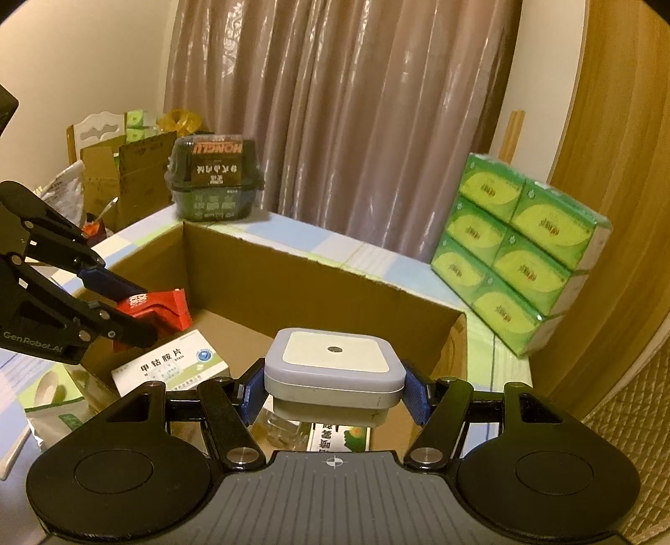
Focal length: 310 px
(1) Estimate the distance from the camera to the spot at pixel x=356, y=189. Round it. Reply in plain English.
Solution: 148 cm or so.
(2) Depth to the spot at pixel x=416, y=411, please. Round it. Reply in plain English.
Solution: 10 cm.
(3) Is the spot at pixel x=514, y=351 further back in the scene than the spot at pixel x=218, y=62? Yes or no?
Solution: No.
(4) Need to know if the spot at pixel x=272, y=256 is further from the camera than the spot at pixel x=176, y=126. Yes or no?
Solution: No.
(5) Is the spot at pixel x=254, y=398 more distant from the camera than 20 cm? Yes or no?
Solution: No.
